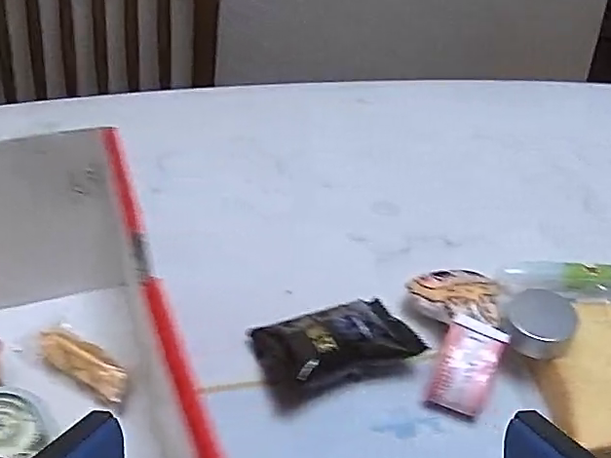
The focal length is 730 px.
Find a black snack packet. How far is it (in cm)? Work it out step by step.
Location: (309, 353)
Endpoints: (262, 368), (403, 322)
Span in pixels = sqrt((403 - 262)**2 + (368 - 322)**2) = 148 px
Physical span ~ 7.9 cm
Distance from the camera = focal length * physical span / span in pixels = 730 * 7.9 / 148 = 39.0 cm
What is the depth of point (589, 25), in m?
1.452
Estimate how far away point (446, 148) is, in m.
0.562
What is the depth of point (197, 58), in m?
1.159
